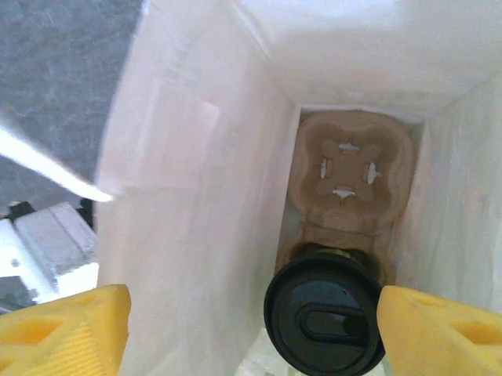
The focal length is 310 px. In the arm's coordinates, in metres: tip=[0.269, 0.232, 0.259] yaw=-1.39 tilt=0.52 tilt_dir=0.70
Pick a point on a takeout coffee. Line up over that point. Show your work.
Takeout coffee: at (325, 321)
Spot straight below the gripper: (316, 216)
Offset right in the image ≈ 0.017 m
Offset up in the image ≈ -0.054 m
Image right, in the arm's axes = (cos(yaw), sin(yaw)) = (cos(-1.39), sin(-1.39)) = (0.180, -0.984)
Image up, in the arm's axes = (-sin(yaw), cos(yaw)) = (0.984, 0.180)
Move = offset right × image right + offset up × image up = 0.017 × (0.180, -0.984) + (-0.054) × (0.984, 0.180) = (-0.050, -0.026) m
Target = tip + move = (0.269, 0.232) + (-0.050, -0.026) = (0.219, 0.206) m
Length of the move = √((-0.050)² + (-0.026)²) = 0.056 m
Lined up already (within 0.02 m)? 0.056 ≥ 0.02, so no
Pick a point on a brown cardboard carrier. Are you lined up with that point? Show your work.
Brown cardboard carrier: at (353, 168)
Spot straight below the gripper: (316, 216)
Offset right in the image ≈ 0.038 m
Offset up in the image ≈ 0.051 m
Image right, in the arm's axes = (cos(yaw), sin(yaw)) = (cos(-1.39), sin(-1.39)) = (0.180, -0.984)
Image up, in the arm's axes = (-sin(yaw), cos(yaw)) = (0.984, 0.180)
Move = offset right × image right + offset up × image up = 0.038 × (0.180, -0.984) + 0.051 × (0.984, 0.180) = (0.057, -0.028) m
Target = tip + move = (0.269, 0.232) + (0.057, -0.028) = (0.326, 0.204) m
Length of the move = √(0.057² + (-0.028)²) = 0.064 m
Lined up (within 0.02 m)? 0.064 ≥ 0.02, so no
